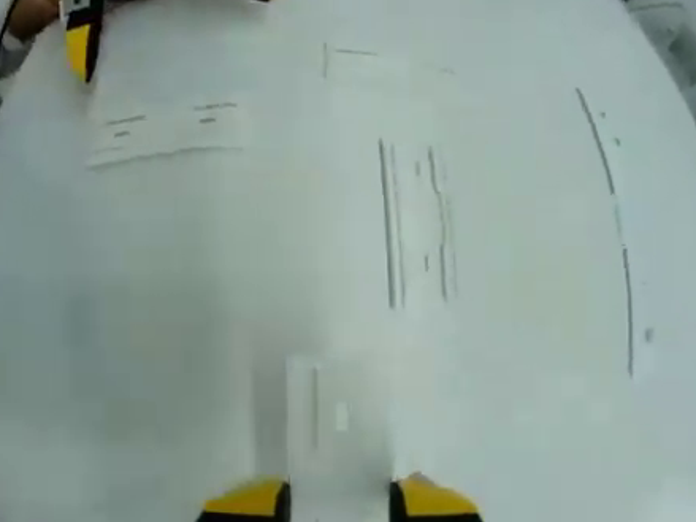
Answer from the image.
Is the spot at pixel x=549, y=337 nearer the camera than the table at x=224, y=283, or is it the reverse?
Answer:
the table at x=224, y=283
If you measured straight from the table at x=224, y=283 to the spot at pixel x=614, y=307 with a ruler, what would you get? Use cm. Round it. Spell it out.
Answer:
twenty-nine centimetres
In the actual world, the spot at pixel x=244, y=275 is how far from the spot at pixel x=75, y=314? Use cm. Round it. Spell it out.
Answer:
eleven centimetres
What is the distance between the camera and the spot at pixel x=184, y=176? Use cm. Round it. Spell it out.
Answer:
seventeen centimetres
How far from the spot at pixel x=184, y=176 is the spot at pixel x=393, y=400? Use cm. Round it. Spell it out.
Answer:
seventeen centimetres
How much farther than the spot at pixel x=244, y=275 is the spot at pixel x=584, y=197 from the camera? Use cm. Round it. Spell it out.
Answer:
six centimetres
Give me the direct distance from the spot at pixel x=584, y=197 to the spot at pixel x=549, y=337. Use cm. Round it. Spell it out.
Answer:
thirteen centimetres
